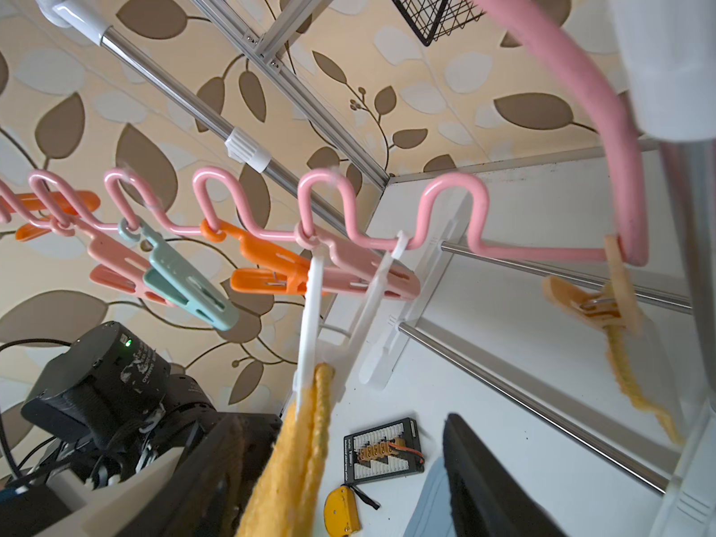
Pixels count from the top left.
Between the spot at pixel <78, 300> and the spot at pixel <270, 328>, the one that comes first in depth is the spot at pixel <78, 300>.
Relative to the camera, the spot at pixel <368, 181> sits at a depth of 85.8 cm.
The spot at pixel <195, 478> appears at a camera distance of 7.1 cm.
